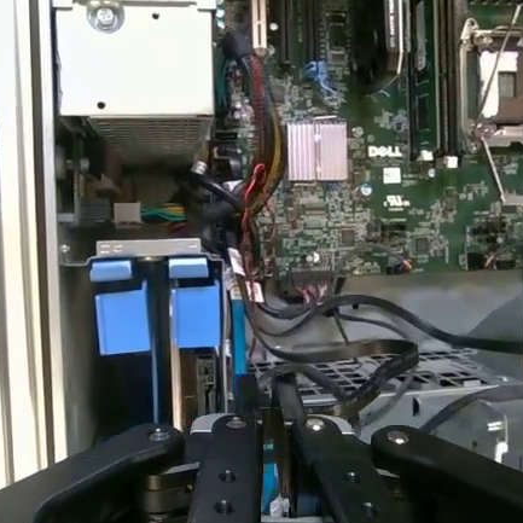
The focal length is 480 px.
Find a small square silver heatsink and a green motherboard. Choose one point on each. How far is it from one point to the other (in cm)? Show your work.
Small square silver heatsink: pixel (318, 141), depth ≈ 34.6 cm
Green motherboard: pixel (434, 198), depth ≈ 36.5 cm
Offset in the image plane ≈ 10.1 cm
Depth offset = 36.5 - 34.6 = 1.9 cm
Total distance = √(offset in the image plane² + depth offset²) = √(10.1² + 1.9²) = 10.3 cm
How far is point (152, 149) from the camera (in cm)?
26.8
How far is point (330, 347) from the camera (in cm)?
36.4
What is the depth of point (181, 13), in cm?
19.5
